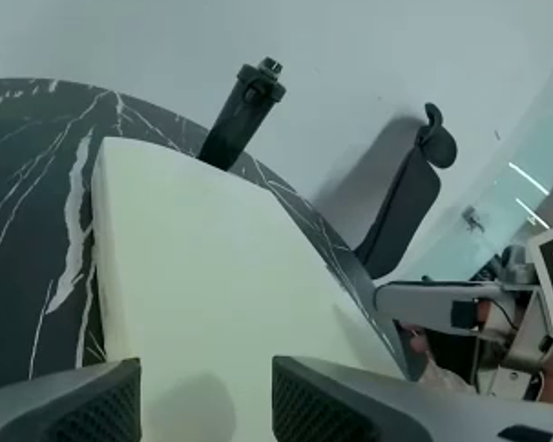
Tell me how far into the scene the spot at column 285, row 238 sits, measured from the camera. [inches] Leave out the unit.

9.8

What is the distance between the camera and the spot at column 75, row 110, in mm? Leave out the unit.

356

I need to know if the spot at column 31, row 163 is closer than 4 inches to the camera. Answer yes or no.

No.

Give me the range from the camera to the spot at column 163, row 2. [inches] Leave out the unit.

23.0

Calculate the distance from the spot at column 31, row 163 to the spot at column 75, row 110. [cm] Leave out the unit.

19.6

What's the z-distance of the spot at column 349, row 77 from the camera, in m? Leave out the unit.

0.914

